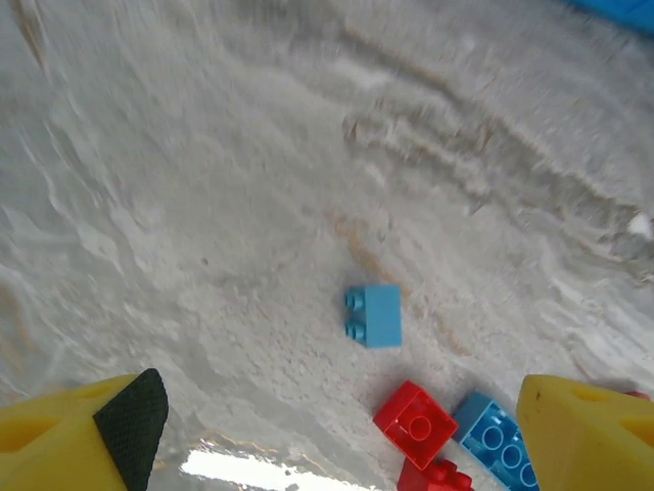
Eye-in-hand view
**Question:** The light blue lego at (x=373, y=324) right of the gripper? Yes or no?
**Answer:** Yes

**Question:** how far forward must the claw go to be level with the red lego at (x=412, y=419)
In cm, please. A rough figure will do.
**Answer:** 9cm

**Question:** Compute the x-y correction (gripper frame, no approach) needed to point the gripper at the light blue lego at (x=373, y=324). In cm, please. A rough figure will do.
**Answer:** Right 2cm / down 5cm

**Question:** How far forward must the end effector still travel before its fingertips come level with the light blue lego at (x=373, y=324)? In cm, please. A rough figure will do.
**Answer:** 10cm

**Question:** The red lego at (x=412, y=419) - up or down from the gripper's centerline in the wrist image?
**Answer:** Down

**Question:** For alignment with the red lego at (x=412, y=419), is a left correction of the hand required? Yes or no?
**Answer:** No

